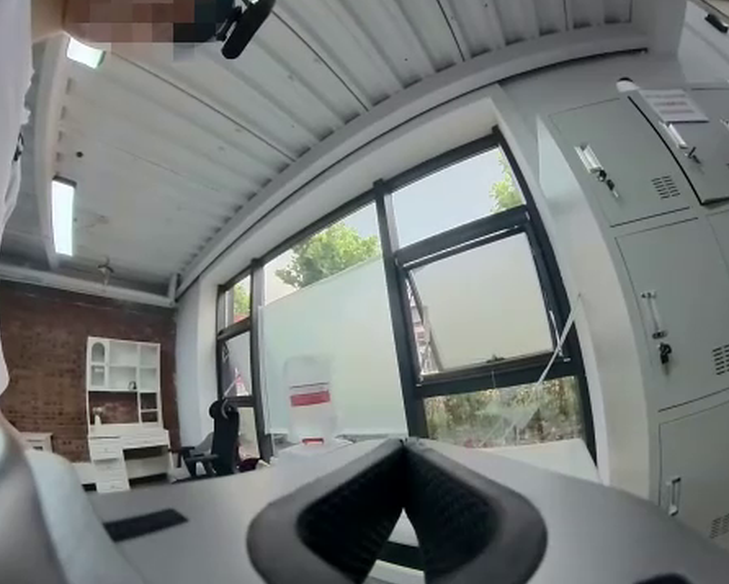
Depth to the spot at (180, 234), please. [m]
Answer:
2.685 meters
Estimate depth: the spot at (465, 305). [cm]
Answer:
145.9 centimeters
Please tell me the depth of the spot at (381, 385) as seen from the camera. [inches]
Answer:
62.9 inches
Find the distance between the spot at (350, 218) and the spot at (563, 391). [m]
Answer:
1.986 meters
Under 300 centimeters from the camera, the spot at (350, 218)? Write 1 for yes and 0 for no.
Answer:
1
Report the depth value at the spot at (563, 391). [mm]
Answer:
974 millimeters
